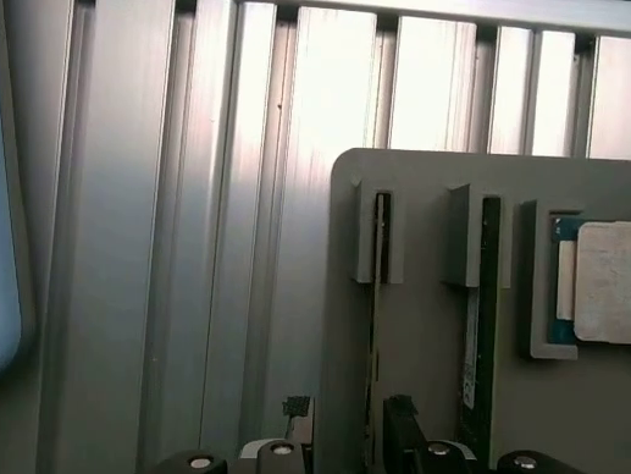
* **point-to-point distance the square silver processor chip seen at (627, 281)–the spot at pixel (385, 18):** 136 mm
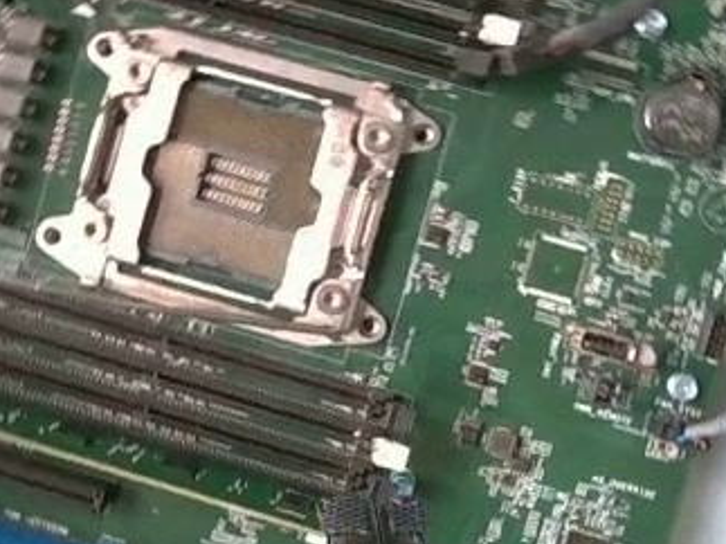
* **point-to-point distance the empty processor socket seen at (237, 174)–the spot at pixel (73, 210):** 49 mm
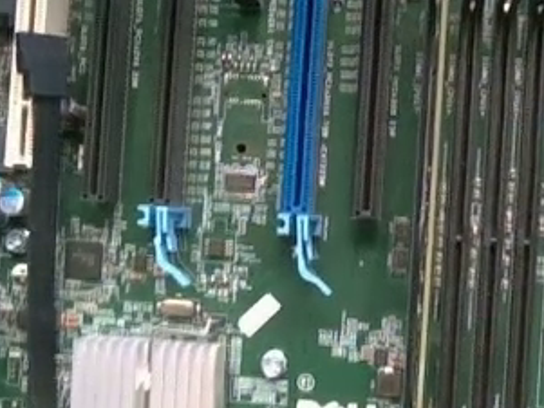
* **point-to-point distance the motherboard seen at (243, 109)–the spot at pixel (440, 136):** 62 mm
